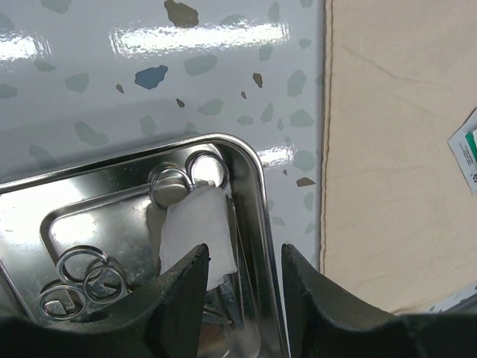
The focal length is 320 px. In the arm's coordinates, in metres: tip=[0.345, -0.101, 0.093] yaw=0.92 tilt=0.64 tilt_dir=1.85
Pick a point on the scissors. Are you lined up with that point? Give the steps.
Scissors: pixel (95, 294)
Spot straight below the gripper: (207, 202)
Gap right in the picture ≈ -0.075 m
Gap up in the picture ≈ -0.057 m
Picture right, in the arm's axes = (cos(yaw), sin(yaw)) = (cos(0.92), sin(0.92)) = (0.606, 0.796)
Picture up, in the arm's axes = (-sin(yaw), cos(yaw)) = (-0.796, 0.606)
Move = gap right · picture right + gap up · picture up = -0.075 · (0.606, 0.796) + (-0.057) · (-0.796, 0.606) = (0.000, -0.094) m
New position = tip + move = (0.345, -0.101) + (0.000, -0.094) = (0.345, -0.195) m
Length of the move = √(0.000² + (-0.094)²) = 0.094 m
Lined up (within 0.02 m)? 0.094 ≥ 0.02, so no
